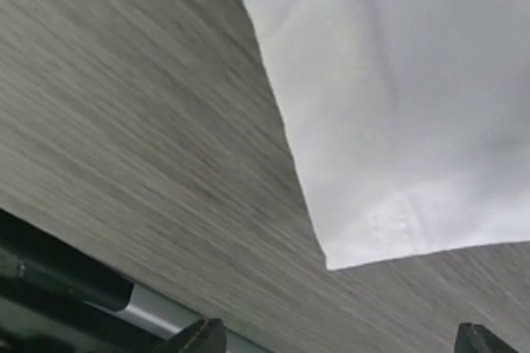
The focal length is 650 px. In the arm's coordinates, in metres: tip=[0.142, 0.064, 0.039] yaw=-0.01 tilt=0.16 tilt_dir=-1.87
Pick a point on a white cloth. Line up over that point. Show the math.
White cloth: at (520, 45)
Spot straight below the gripper: (341, 255)
Gap right in the image ≈ 0.030 m
Gap up in the image ≈ 0.059 m
Image right, in the arm's axes = (cos(yaw), sin(yaw)) = (cos(-0.01), sin(-0.01)) = (1.000, -0.010)
Image up, in the arm's axes = (-sin(yaw), cos(yaw)) = (0.010, 1.000)
Move = gap right × image right + gap up × image up = 0.030 × (1.000, -0.010) + 0.059 × (0.010, 1.000) = (0.031, 0.059) m
Goal = tip + move = (0.142, 0.064) + (0.031, 0.059) = (0.173, 0.123) m
Length of the move = √(0.031² + 0.059²) = 0.067 m
Lined up to begin with (within 0.02 m)? 0.067 ≥ 0.02, so no
